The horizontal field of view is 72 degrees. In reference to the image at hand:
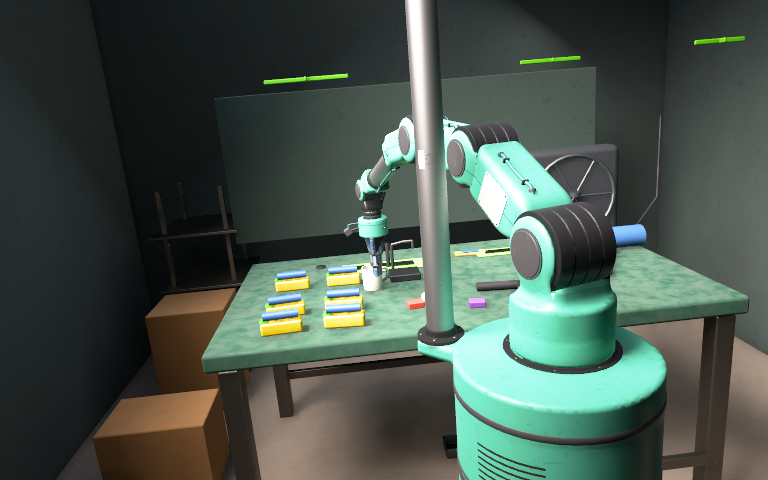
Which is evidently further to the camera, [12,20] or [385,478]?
[12,20]

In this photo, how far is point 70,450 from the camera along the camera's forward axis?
2.440 meters

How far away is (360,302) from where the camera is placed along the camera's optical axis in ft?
5.935

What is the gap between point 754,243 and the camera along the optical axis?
2.834 metres

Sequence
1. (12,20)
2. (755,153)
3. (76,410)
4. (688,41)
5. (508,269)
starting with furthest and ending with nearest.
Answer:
(688,41) → (755,153) → (76,410) → (12,20) → (508,269)

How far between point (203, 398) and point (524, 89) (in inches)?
85.47

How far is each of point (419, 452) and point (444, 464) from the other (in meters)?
0.132

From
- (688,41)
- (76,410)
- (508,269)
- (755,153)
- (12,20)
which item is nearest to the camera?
(508,269)

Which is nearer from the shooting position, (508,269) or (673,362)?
(508,269)

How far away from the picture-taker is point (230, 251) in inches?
115.57

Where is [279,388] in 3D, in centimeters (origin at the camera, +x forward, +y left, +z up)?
(257.9, 50.6, -71.9)

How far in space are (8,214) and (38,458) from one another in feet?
3.321

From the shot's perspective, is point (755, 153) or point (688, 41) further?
point (688, 41)

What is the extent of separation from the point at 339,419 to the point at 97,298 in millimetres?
1446

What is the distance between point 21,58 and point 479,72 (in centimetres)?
243.5

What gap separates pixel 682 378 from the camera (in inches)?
105.20

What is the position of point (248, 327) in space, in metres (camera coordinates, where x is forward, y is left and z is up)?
(1.753, 0.446, -0.288)

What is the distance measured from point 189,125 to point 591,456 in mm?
3116

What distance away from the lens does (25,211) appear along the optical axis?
228.1 centimetres

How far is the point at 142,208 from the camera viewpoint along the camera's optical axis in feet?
11.132

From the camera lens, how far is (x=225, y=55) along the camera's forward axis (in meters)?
3.213

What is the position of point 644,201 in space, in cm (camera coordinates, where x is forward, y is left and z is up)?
(365.3, -178.6, 26.4)

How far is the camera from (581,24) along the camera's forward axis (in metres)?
3.335
